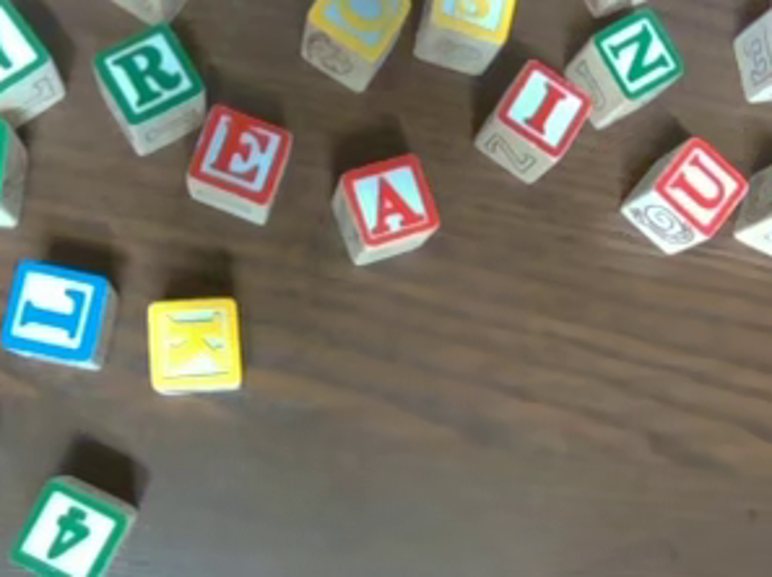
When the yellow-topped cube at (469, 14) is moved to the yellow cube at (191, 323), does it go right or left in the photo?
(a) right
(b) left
(b)
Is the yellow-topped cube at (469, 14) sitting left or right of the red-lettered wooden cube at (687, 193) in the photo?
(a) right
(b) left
(b)
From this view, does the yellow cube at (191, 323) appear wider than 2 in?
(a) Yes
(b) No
(b)
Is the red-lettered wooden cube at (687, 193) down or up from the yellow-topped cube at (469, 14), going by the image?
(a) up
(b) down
(b)
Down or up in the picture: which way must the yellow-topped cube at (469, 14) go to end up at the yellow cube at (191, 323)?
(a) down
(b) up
(a)
